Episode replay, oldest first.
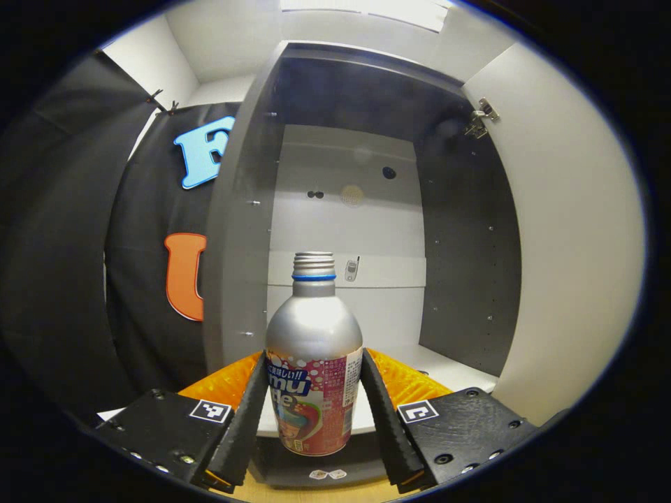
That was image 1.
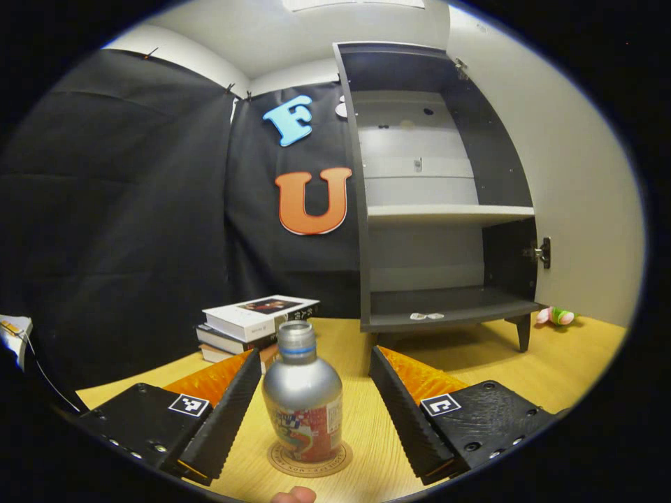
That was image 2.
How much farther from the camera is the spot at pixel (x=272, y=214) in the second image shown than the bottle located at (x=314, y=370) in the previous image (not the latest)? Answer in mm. 726 mm
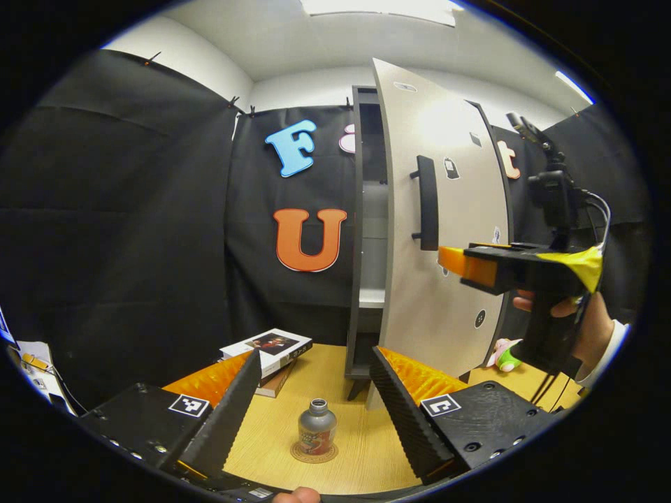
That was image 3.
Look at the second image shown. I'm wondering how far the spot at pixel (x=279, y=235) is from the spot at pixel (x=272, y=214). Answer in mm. about 101 mm
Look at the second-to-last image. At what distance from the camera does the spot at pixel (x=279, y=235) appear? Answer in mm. about 815 mm
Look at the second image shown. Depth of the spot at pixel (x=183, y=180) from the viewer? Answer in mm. about 657 mm
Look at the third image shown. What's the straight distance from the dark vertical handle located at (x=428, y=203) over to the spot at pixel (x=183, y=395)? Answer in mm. about 303 mm
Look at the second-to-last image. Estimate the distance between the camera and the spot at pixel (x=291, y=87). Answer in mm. about 868 mm
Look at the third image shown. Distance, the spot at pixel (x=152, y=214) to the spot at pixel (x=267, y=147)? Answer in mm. about 635 mm
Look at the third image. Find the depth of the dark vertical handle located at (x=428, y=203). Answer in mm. about 257 mm
